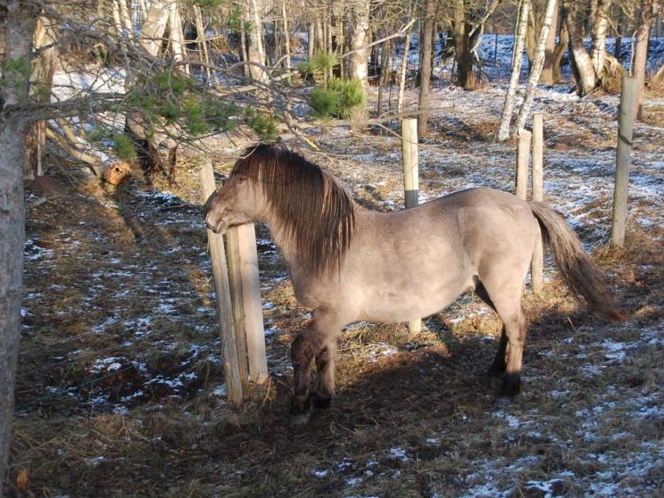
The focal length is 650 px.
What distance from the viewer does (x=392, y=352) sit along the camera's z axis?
6.28 metres

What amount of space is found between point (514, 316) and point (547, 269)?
10.3 feet

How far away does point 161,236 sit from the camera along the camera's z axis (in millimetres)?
11024

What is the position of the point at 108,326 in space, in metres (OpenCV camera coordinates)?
(-2.54, 0.88, 7.47)

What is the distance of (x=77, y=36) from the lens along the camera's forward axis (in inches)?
141

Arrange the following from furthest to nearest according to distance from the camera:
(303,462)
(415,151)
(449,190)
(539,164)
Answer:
(449,190) > (539,164) > (415,151) > (303,462)

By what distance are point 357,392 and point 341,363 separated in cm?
49

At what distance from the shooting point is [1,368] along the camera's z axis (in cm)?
378

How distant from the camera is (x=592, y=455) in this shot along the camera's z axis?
161 inches

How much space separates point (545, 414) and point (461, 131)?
1452cm

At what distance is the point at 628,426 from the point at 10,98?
434cm

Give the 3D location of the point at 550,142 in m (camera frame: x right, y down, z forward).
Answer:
(5.36, -2.62, 15.97)

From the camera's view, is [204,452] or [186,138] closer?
[186,138]

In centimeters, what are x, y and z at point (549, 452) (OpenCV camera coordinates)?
(141, 132, 419)

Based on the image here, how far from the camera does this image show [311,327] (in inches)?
206

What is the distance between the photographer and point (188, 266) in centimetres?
974

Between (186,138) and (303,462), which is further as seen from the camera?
(303,462)

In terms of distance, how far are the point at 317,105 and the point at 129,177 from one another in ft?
36.3

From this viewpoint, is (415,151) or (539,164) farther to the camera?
(539,164)

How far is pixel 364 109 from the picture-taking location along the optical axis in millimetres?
3918

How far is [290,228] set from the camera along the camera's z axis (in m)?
5.26

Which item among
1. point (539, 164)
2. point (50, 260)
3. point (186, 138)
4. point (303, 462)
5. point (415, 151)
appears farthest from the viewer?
point (50, 260)

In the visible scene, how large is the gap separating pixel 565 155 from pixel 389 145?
4.57m
